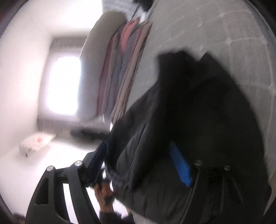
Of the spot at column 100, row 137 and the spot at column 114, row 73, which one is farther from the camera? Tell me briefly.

The spot at column 100, row 137 is more distant.

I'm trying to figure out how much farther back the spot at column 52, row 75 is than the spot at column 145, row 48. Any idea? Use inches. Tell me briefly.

I'd say 54.8 inches.

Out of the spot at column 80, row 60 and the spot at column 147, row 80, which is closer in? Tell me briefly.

That's the spot at column 147, row 80.

